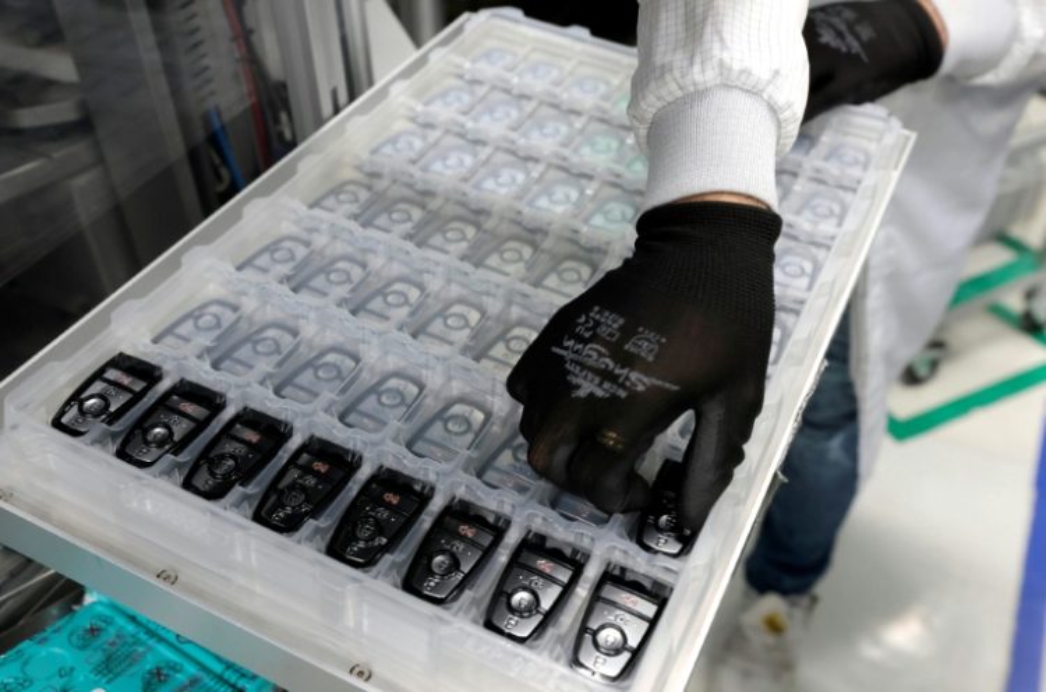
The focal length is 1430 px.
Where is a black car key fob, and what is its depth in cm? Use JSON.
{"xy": [617, 622], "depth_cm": 69.3}
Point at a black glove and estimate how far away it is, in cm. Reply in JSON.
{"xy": [656, 359], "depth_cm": 69.4}
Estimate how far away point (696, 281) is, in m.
0.719
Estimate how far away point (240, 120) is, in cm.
101.8
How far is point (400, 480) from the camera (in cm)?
74.7
